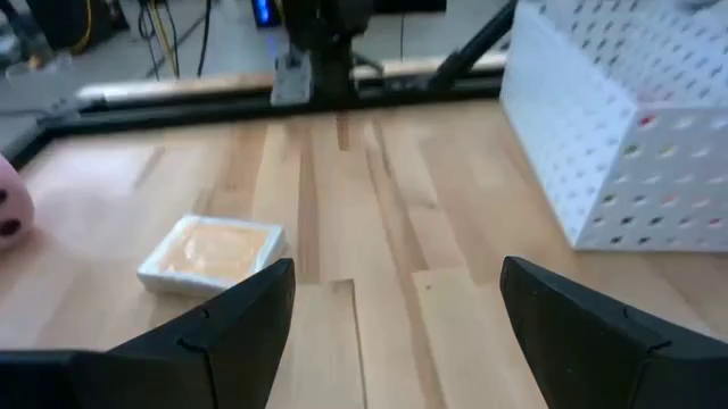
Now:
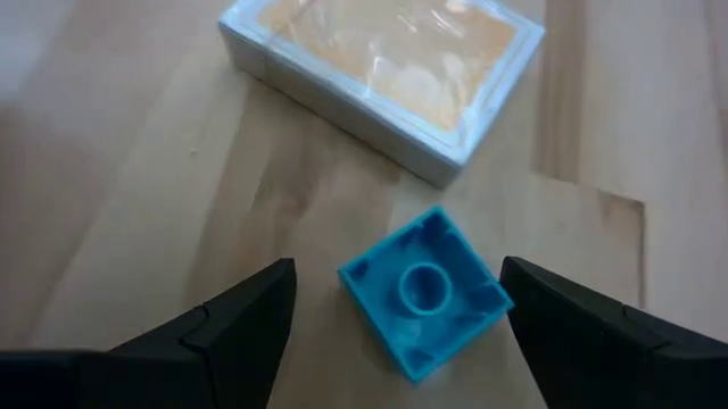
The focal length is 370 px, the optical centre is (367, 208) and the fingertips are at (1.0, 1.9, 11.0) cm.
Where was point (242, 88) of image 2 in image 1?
[154, 299]
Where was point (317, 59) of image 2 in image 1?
[183, 272]
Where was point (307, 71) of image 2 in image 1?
[178, 278]
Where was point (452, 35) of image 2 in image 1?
[239, 244]
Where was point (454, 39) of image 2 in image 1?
[240, 245]
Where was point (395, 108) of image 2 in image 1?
[217, 280]
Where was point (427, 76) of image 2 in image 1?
[230, 264]
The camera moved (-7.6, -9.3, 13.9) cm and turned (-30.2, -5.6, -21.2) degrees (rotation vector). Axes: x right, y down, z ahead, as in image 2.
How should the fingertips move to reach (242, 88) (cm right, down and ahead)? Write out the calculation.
In image 1: (154, 299)
Lens distortion: small
Corrected for the turn = (154, 299) rotated by (30.2, 5.6, 21.2) degrees = (206, 24)
Disparity in y = 24 − 88 = -64 px
Pixels from centre = 24 − 208 = -184 px
Depth = (focal length × move down − pixels from centre × move ahead) / disparity = (370 × (-9.3) − (-184) × 13.9) / (-64) = (-3441 − (-2557.6)) / (-64) = -883.4 / (-64) = 13.8 cm
Right of the camera = (x − centre x) × depth / focal length = (242 − 367) × 13.8 / 370 = -4.7 cm
Down from the camera = (y − centre y) × depth / focal length = (88 − 208) × 13.8 / 370 = -4.5 cm
Offset = (right, down, depth) − fingertips = (-4.7, -4.5, 13.8) − (1.0, 1.9, 11.0) = (-5.7, -6.4, 2.8) cm
Is that point where the fingertips would close? no
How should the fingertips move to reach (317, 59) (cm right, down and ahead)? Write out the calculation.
In image 1: (183, 272)
Lens distortion: small
Corrected for the turn = (183, 272) rotated by (30.2, 5.6, 21.2) degrees = (237, 6)
Disparity in x = 237 − 317 = -80 px
Pixels from centre = 237 − 367 = -130 px
Depth = (focal length × move right − pixels from centre × move ahead) / disparity = (370 × (-7.6) − (-130) × 13.9) / (-80) = (-2812 − (-1807)) / (-80) = -1005 / (-80) = 12.6 cm
Right of the camera = (x − centre x) × depth / focal length = (317 − 367) × 12.6 / 370 = -1.7 cm
Down from the camera = (y − centre y) × depth / focal length = (59 − 208) × 12.6 / 370 = -5.1 cm
Offset = (right, down, depth) − fingertips = (-1.7, -5.1, 12.6) − (1.0, 1.9, 11.0) = (-2.7, -7.0, 1.6) cm
Is that point where the fingertips would close? no
